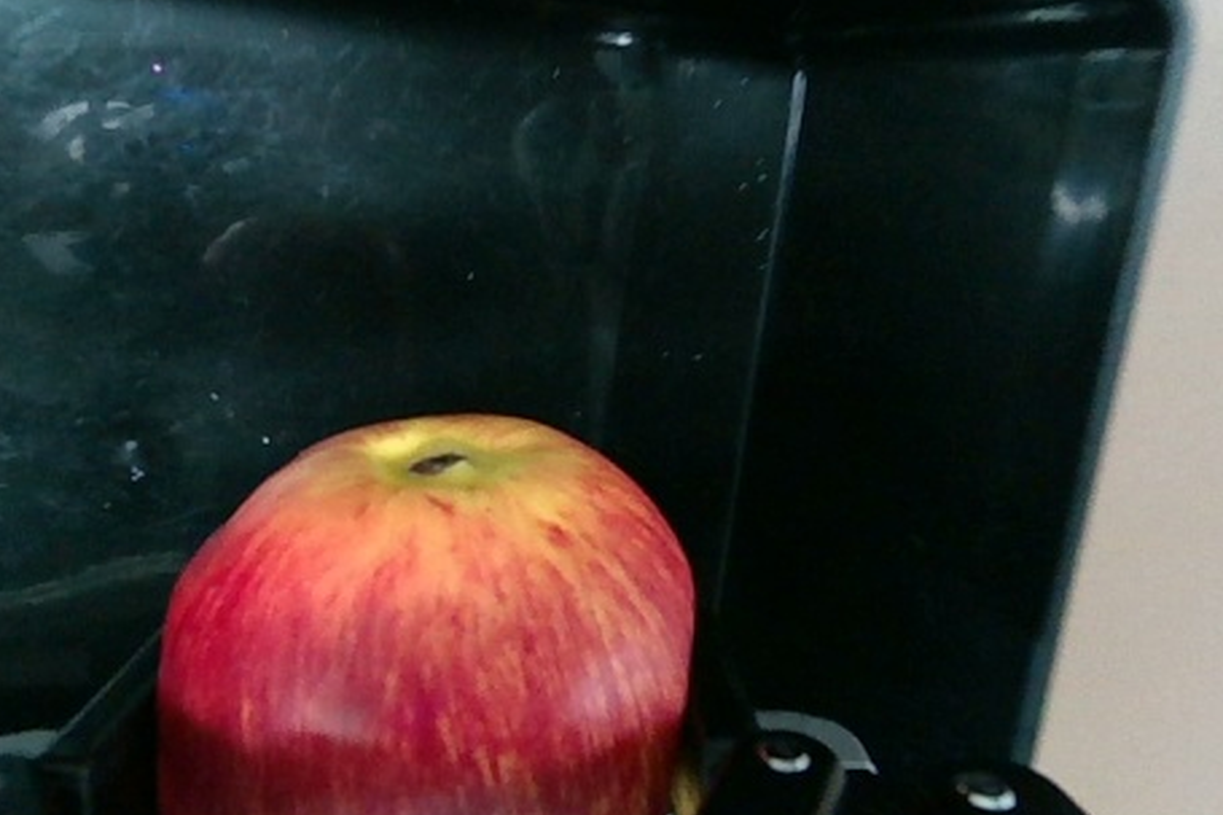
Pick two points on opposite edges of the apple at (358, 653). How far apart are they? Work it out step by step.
Actual span ≈ 6.4 cm
Edges: (162, 653), (689, 653)
Apparent span = 689 - 162 = 527 px
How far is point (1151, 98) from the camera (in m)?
0.175
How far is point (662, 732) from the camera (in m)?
0.121
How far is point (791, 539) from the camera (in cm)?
25.5
